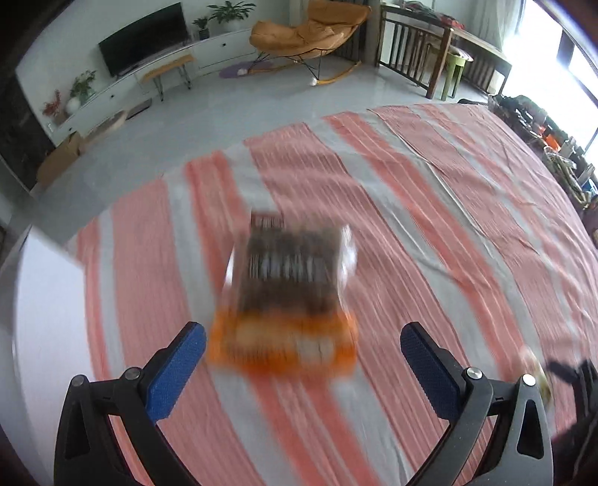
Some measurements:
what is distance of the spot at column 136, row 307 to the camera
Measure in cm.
16.9cm
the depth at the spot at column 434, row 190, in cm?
21.5cm
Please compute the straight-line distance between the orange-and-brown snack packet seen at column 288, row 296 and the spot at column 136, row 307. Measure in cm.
14.5cm
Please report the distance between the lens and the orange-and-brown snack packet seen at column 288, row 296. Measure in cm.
16.4cm
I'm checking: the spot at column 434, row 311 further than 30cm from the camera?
no
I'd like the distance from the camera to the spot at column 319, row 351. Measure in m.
0.146m
